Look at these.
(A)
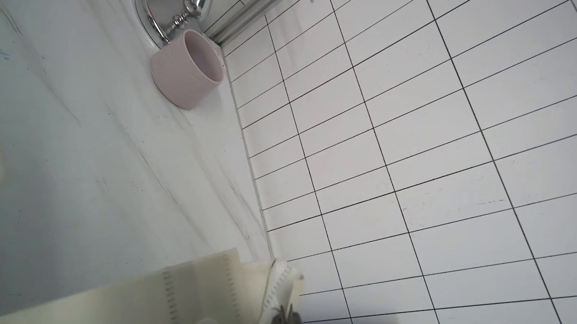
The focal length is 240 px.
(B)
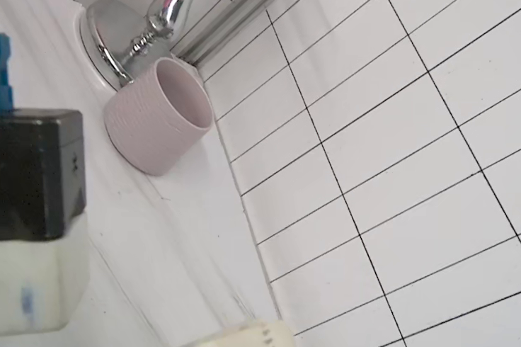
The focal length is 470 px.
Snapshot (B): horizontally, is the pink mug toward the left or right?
left

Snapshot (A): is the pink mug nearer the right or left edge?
left

